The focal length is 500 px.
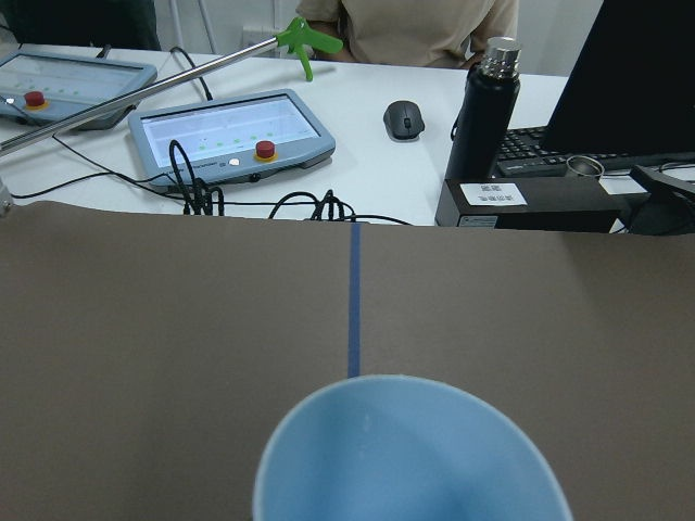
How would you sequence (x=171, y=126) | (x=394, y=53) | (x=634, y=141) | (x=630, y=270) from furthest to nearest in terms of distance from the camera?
(x=394, y=53), (x=171, y=126), (x=634, y=141), (x=630, y=270)

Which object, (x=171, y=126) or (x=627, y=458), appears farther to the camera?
(x=171, y=126)

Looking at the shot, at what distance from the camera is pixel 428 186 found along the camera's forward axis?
0.796 metres

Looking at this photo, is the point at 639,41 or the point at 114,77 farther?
the point at 114,77

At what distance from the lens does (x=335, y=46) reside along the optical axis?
1.050 m

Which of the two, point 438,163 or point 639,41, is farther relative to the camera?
point 438,163

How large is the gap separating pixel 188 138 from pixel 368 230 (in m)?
0.402

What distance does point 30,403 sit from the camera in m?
0.378

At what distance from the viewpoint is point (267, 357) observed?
42.2cm

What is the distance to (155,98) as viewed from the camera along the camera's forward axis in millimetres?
911

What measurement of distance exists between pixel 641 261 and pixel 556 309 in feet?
0.461

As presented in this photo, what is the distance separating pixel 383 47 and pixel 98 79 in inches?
27.40

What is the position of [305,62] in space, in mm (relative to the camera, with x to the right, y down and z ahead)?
(-85, -398, 1015)

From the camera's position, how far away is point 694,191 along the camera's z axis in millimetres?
728

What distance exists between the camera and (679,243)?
569mm

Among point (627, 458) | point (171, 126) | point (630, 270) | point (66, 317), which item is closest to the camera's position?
point (627, 458)

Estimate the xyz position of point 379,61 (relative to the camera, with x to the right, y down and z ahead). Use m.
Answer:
(0.083, -0.519, 1.316)

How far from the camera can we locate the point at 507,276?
511mm

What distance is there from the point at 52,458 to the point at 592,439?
0.397 metres

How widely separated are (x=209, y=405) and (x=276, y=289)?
5.15 inches

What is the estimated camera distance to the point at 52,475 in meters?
0.340

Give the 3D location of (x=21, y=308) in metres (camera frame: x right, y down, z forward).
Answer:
(-0.288, 0.044, 0.441)

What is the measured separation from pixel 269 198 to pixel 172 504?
0.483m
